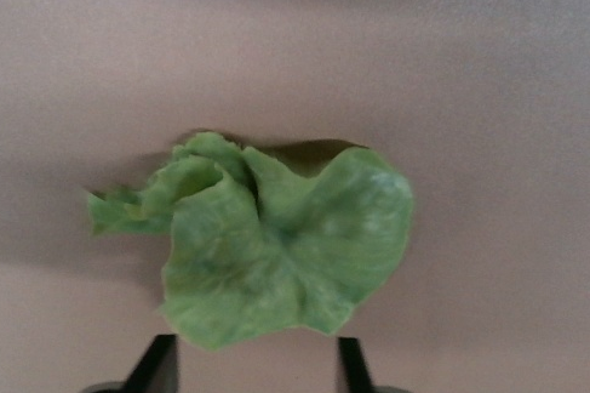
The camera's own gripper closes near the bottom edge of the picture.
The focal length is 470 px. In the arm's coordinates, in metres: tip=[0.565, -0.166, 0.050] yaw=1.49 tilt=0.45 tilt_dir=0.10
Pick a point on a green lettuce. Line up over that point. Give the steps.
Green lettuce: at (269, 240)
Spot straight below the gripper: (253, 306)
Offset right in the image ≈ 0.009 m
Offset up in the image ≈ 0.028 m
Image right, in the arm's axes = (cos(yaw), sin(yaw)) = (cos(1.49), sin(1.49)) = (0.081, 0.997)
Image up, in the arm's axes = (-sin(yaw), cos(yaw)) = (-0.997, 0.081)
Move = offset right * image right + offset up * image up = 0.009 * (0.081, 0.997) + 0.028 * (-0.997, 0.081) = (-0.027, 0.011) m
New position = tip + move = (0.565, -0.166) + (-0.027, 0.011) = (0.538, -0.155) m
Length of the move = sqrt((-0.027)^2 + 0.011^2) = 0.029 m
Lined up before the move (within 0.02 m)? 0.029 >= 0.02, so no
